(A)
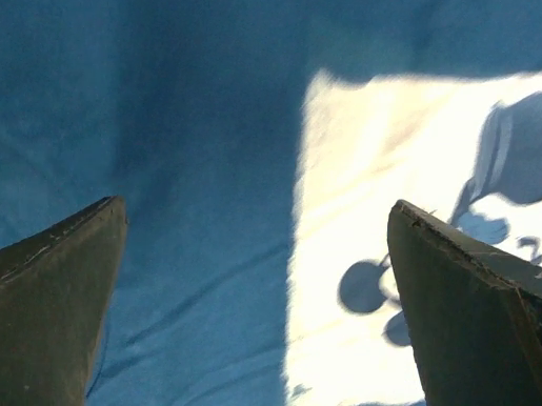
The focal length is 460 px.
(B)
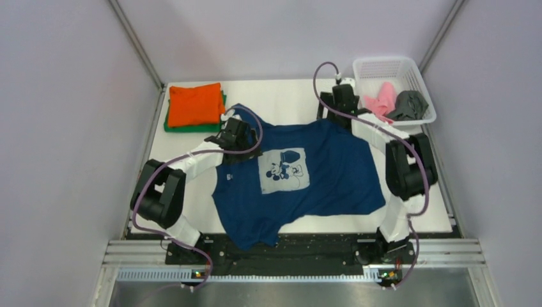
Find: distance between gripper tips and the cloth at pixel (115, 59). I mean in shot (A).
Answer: 71 millimeters
